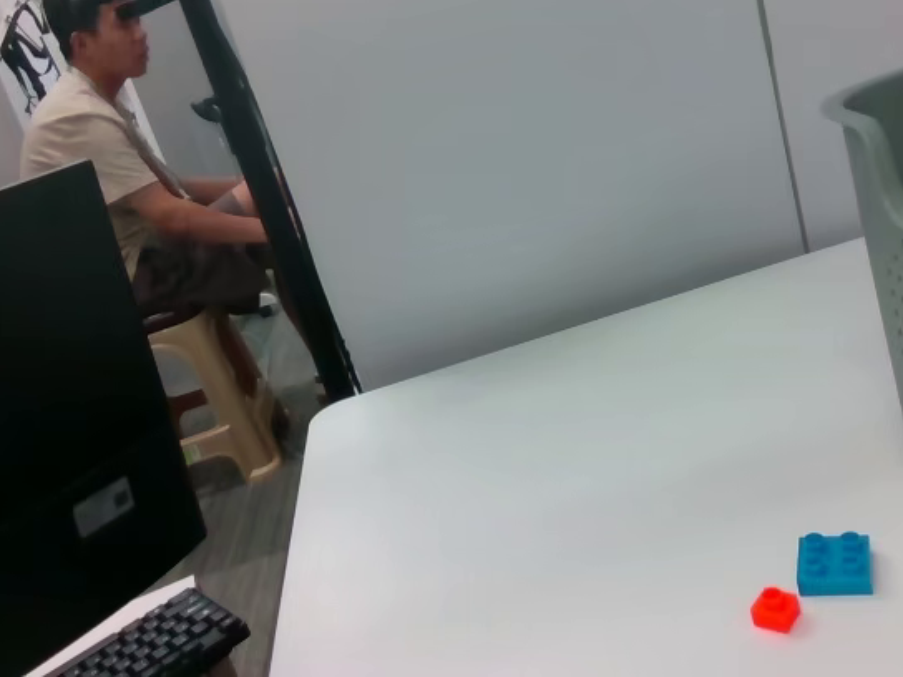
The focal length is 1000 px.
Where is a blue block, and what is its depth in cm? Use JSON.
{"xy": [835, 561], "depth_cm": 45.4}
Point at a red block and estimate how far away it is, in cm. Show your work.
Position in the image: (776, 608)
Opposite edges: (752, 603), (798, 615)
Size in pixels = √((798 − 752)² + (615 − 603)²) = 48 px
True size ≈ 2.0 cm
Distance = focal length × true size ÷ size in pixels = 1000 × 2.0 ÷ 48 = 41.7 cm
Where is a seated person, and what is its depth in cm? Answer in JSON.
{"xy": [122, 163], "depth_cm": 213.8}
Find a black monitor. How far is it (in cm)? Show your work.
Position in the image: (63, 412)
Opposite edges: (92, 170), (92, 626)
Size in pixels = 626 − 170 = 456 px
True size ≈ 35.6 cm
Distance = focal length × true size ÷ size in pixels = 1000 × 35.6 ÷ 456 = 78.1 cm
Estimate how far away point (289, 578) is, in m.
0.584
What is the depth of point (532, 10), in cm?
75.5
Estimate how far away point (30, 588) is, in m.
0.740
